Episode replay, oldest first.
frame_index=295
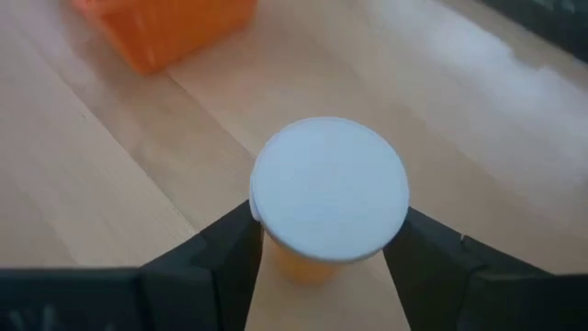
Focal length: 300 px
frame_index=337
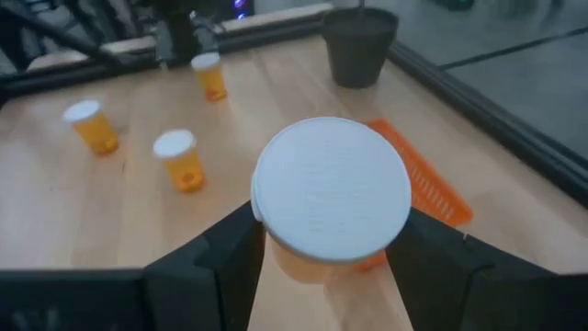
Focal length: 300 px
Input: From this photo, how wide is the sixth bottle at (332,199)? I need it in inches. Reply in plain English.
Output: Looks like 1.8 inches.
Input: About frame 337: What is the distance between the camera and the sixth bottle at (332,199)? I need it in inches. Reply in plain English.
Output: Its depth is about 3.3 inches.
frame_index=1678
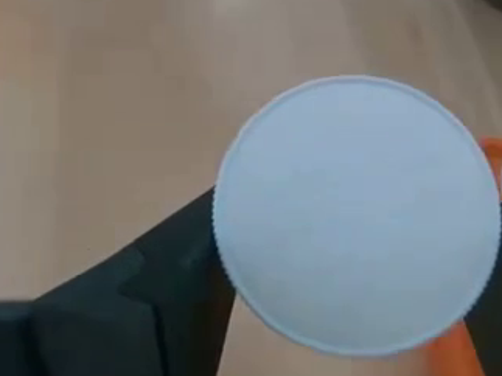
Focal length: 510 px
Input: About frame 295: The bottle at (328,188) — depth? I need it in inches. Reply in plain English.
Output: 3.5 inches or so.
